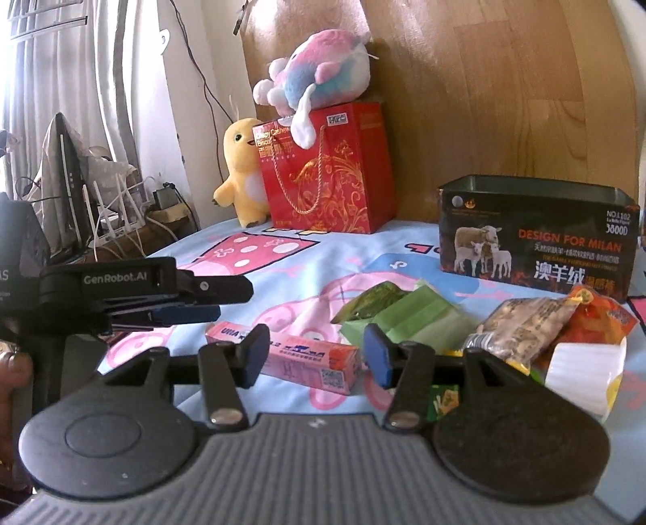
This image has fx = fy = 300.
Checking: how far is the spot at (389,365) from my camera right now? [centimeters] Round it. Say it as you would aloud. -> nine centimetres
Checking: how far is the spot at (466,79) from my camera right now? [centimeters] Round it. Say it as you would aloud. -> thirty-four centimetres
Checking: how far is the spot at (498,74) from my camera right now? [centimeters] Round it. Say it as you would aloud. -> thirty centimetres
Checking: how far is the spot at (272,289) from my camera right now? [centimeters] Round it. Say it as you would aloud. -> thirty-two centimetres
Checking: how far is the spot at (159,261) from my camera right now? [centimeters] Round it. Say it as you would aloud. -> thirteen centimetres
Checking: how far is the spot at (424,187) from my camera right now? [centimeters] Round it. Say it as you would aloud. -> forty-six centimetres
